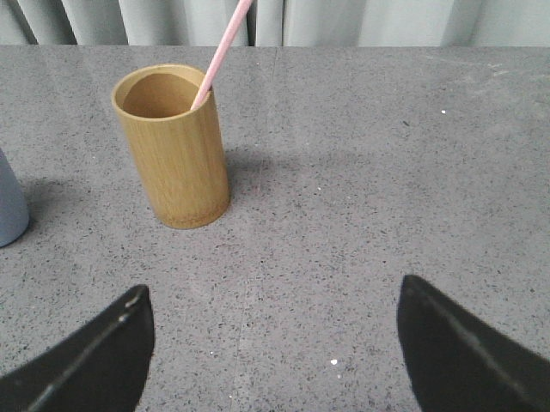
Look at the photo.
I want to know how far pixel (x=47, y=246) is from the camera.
39.2 cm.
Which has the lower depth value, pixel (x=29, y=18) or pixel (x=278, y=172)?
Pixel (x=278, y=172).
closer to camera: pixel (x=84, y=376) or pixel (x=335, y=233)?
Pixel (x=84, y=376).
